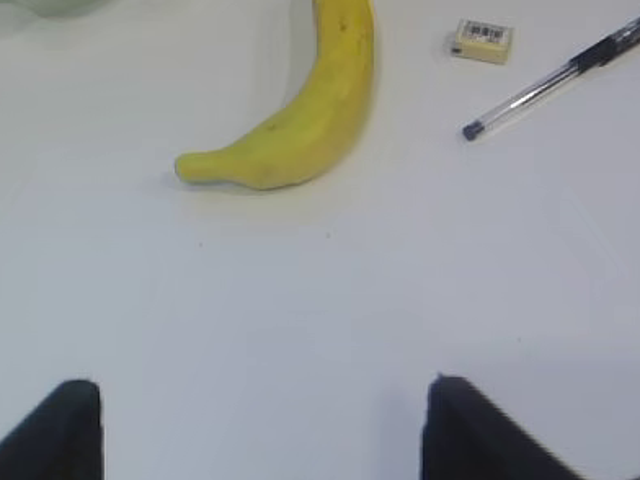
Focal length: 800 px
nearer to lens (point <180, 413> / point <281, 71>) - Point <180, 413>
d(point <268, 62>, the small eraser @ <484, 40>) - 12.8 centimetres
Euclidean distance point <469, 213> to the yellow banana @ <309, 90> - 10.6 centimetres
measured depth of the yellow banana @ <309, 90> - 42.9 centimetres
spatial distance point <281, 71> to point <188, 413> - 22.4 centimetres
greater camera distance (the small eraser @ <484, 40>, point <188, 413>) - The small eraser @ <484, 40>
